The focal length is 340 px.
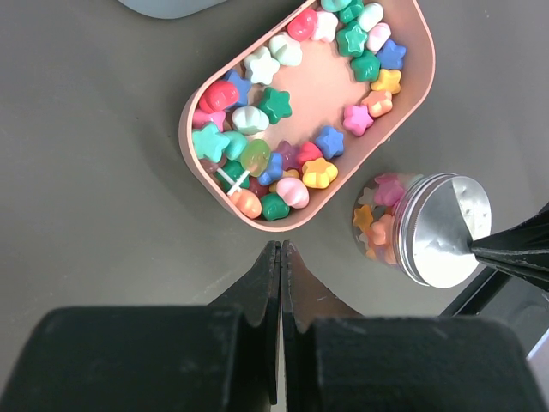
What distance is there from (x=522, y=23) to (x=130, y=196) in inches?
16.24

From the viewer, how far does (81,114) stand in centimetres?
18.8

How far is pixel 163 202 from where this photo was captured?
21.3cm

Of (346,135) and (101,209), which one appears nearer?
(101,209)

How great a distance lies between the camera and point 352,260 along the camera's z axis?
28.7cm

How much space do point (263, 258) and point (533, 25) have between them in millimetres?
414

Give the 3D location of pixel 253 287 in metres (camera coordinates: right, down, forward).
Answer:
(-0.007, 0.023, 0.093)

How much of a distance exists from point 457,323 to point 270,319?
0.04 m

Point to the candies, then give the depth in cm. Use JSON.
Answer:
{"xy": [276, 103], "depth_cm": 21.6}

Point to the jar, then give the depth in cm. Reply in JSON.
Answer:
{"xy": [382, 225], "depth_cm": 25.3}

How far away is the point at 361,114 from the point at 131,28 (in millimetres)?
160

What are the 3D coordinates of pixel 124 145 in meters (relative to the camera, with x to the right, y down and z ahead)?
(-0.092, -0.037, 0.200)

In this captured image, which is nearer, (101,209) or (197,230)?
(101,209)

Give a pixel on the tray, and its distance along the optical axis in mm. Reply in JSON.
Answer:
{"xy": [422, 95], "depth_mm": 241}

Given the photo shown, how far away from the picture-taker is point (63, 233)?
0.629 ft

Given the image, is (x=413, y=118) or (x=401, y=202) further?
(x=413, y=118)

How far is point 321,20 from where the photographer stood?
22.5 cm

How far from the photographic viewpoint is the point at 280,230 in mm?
204

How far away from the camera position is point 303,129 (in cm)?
24.3

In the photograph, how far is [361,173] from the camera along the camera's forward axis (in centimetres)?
27.9
